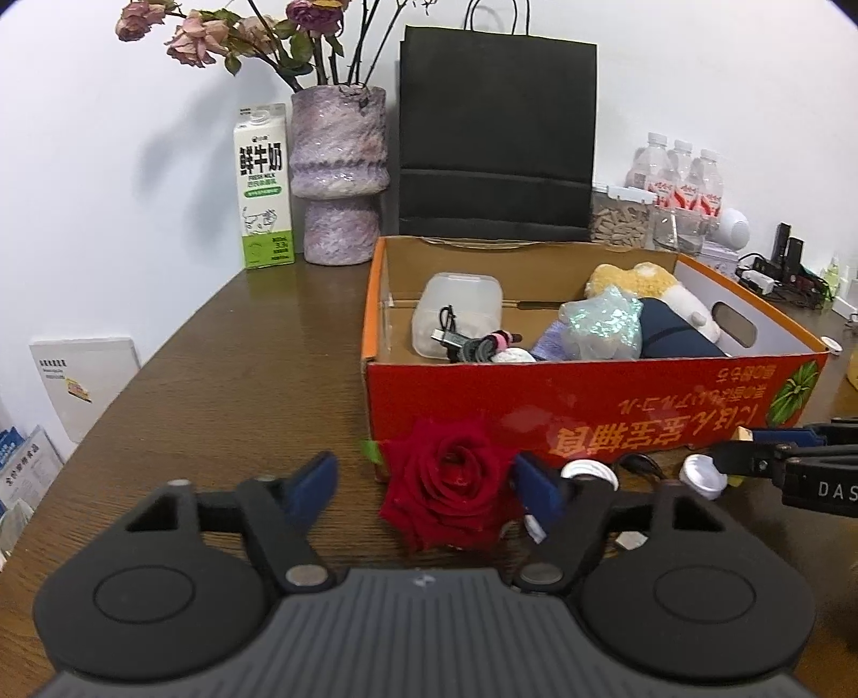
- Tell me how wide the red rose is.
a. 0.09 meters b. 0.04 meters
- b. 0.04 meters
- What's the depth to the black paper bag?
a. 0.09 meters b. 0.45 meters c. 0.20 meters d. 0.97 meters
- b. 0.45 meters
- Depth comparison between the red cardboard box and the milk carton: which is farther?
a. the red cardboard box b. the milk carton
- b. the milk carton
